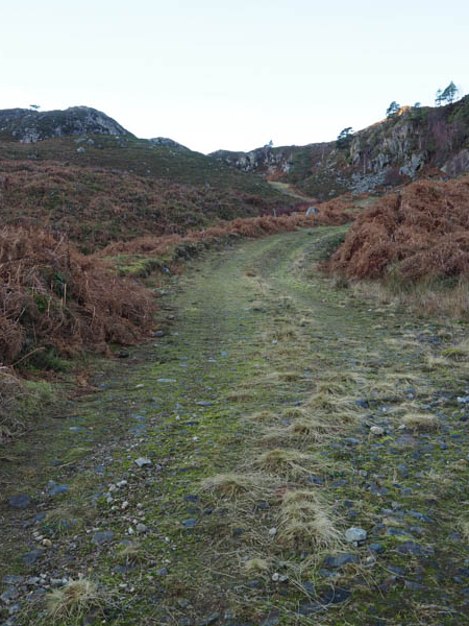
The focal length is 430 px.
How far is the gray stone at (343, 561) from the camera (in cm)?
247.3
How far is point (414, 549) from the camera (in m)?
2.541
